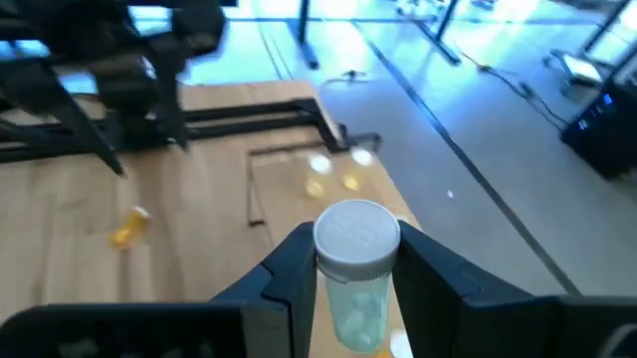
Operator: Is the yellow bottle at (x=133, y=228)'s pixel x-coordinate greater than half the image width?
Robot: no
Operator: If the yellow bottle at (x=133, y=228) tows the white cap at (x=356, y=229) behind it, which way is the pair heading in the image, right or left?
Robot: left
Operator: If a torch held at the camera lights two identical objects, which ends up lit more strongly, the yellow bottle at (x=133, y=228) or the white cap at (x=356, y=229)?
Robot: the white cap
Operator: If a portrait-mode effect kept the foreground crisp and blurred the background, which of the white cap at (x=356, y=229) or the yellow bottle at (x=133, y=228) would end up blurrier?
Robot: the yellow bottle
